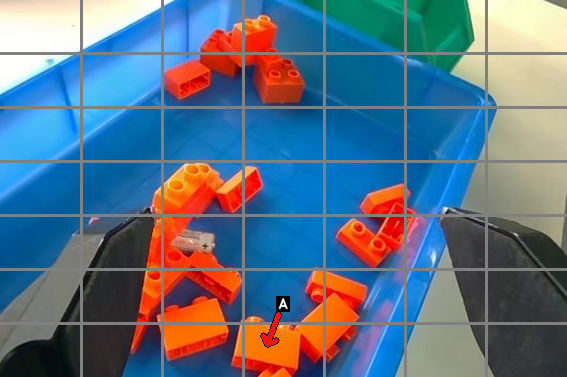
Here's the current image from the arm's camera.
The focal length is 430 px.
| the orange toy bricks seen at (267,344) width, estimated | 20 mm |
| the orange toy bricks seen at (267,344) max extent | 29 mm |
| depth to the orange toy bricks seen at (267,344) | 193 mm |
